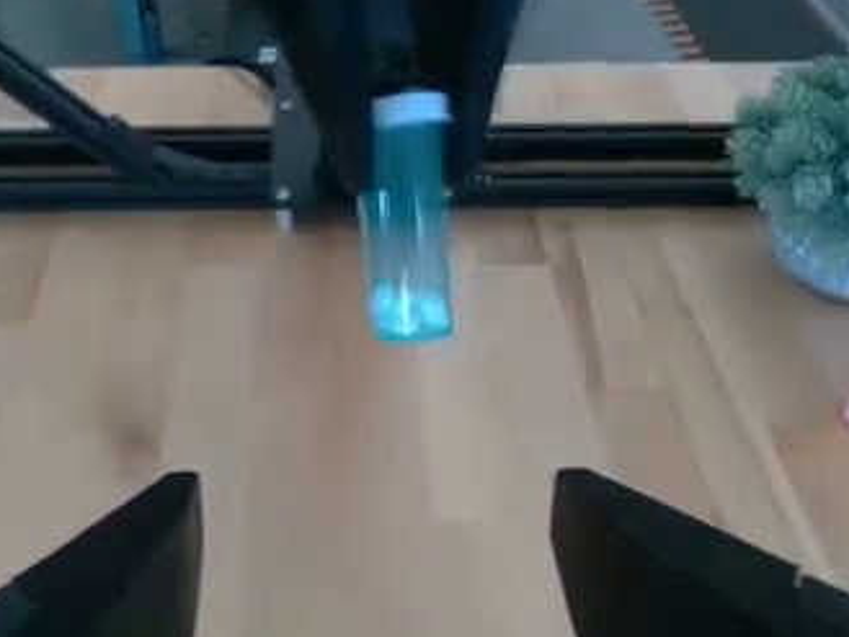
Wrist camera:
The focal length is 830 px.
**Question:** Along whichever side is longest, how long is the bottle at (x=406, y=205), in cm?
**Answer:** 6.1

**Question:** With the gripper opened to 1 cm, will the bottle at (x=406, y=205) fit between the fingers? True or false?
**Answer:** False.

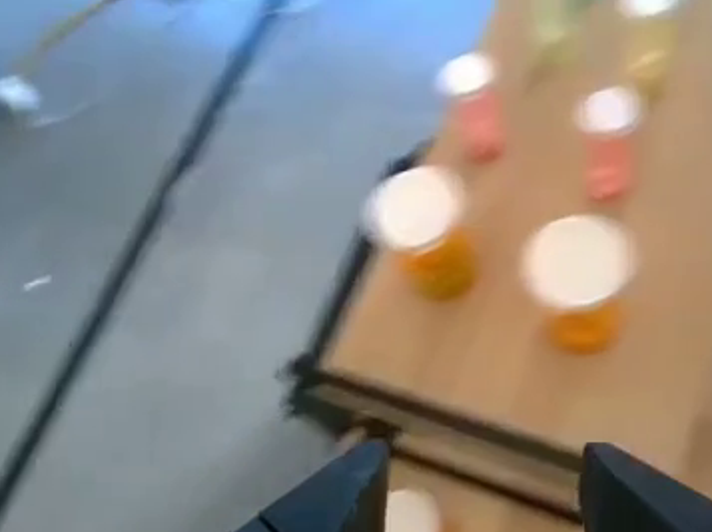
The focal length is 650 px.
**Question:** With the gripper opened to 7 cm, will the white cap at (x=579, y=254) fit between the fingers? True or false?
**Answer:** True.

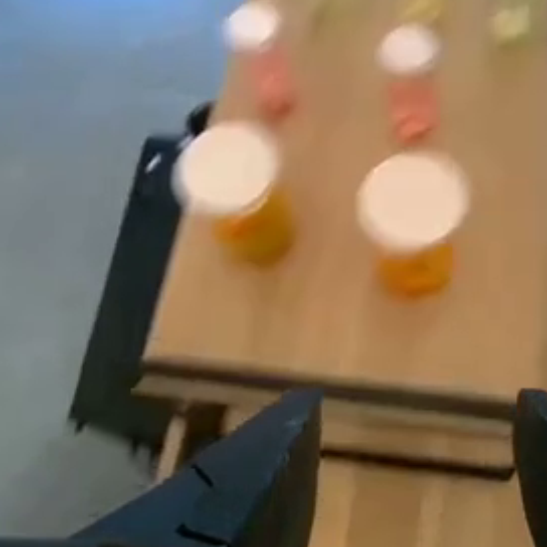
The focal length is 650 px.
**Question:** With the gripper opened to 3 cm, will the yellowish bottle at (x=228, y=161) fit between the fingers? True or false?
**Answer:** False.

